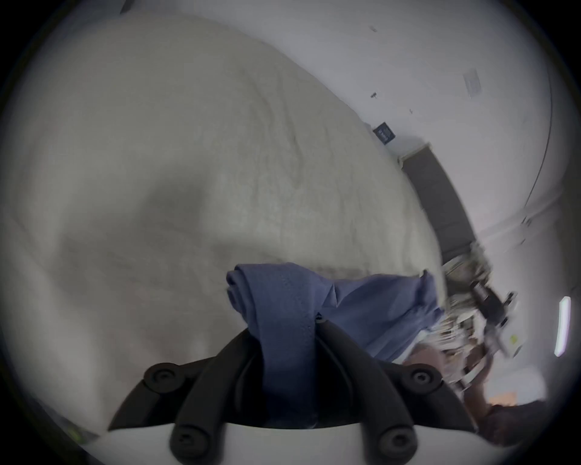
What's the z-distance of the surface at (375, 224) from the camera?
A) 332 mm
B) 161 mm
A
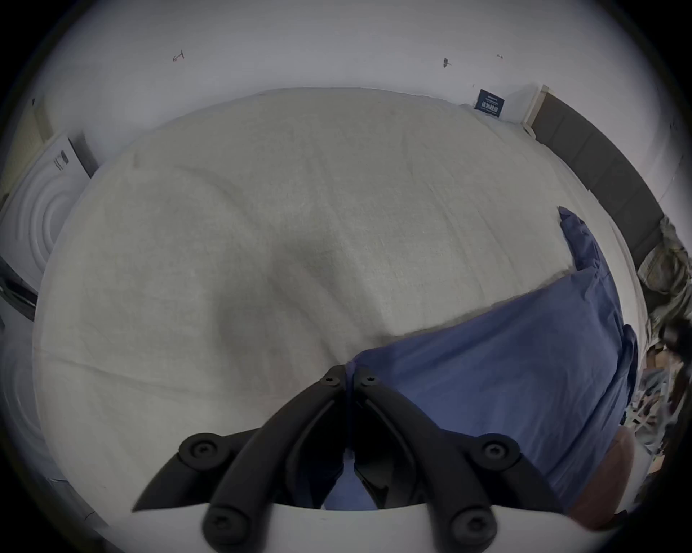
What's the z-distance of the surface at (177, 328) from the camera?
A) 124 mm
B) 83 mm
A
